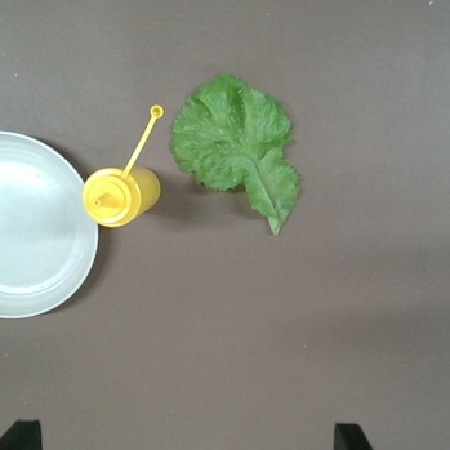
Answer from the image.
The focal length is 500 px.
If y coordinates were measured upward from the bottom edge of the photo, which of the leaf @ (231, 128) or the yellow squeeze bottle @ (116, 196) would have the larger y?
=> the leaf
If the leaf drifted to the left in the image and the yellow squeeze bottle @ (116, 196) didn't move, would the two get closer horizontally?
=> yes
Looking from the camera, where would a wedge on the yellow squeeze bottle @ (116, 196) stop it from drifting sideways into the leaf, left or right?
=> right
